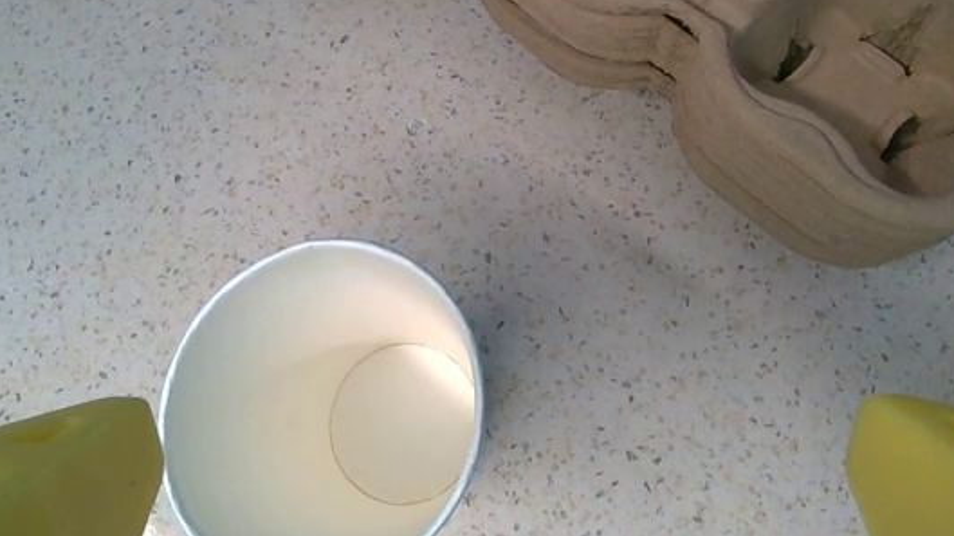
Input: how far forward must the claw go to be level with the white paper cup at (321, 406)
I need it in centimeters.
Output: Looks like 14.5 cm.
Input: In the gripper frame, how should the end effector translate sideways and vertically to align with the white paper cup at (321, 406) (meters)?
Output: Go 0.071 m to the left and 0.140 m down.
